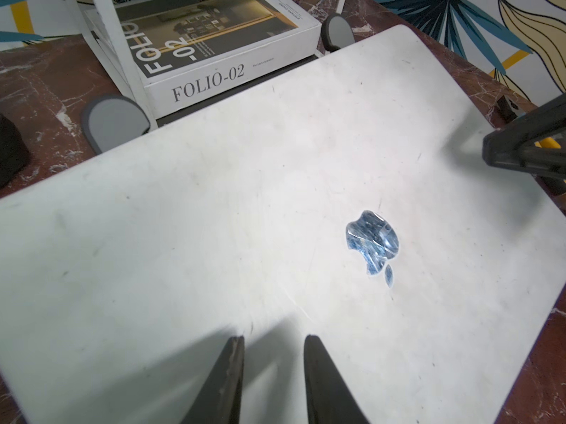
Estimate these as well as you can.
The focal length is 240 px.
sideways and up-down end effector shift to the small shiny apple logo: right by 0.057 m; up by 0.012 m
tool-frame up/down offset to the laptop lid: up by 0.032 m
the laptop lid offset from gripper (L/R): left by 0.022 m
